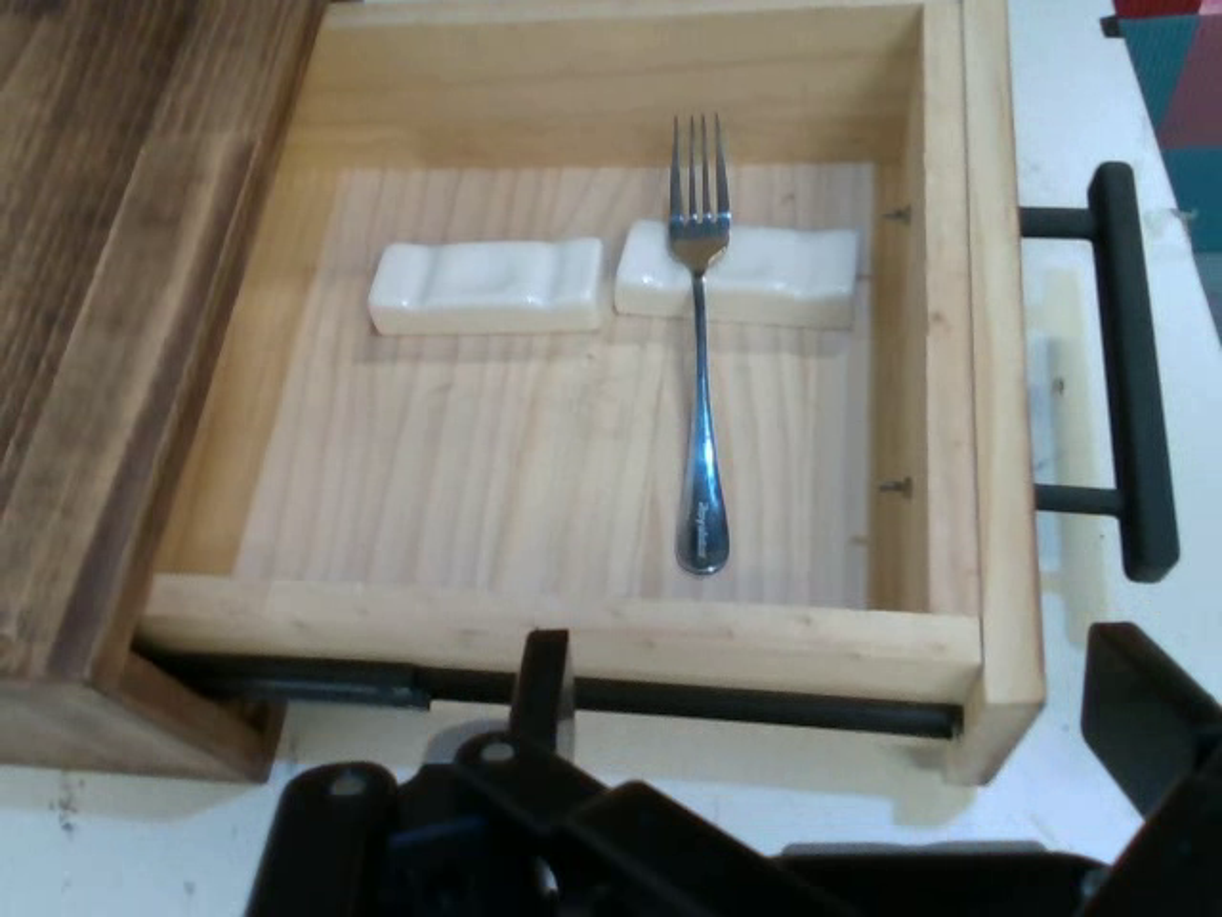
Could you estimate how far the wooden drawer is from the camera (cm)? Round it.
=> 50 centimeters
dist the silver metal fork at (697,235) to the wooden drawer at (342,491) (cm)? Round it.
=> 19 centimeters
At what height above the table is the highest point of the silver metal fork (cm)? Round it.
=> 6 centimeters
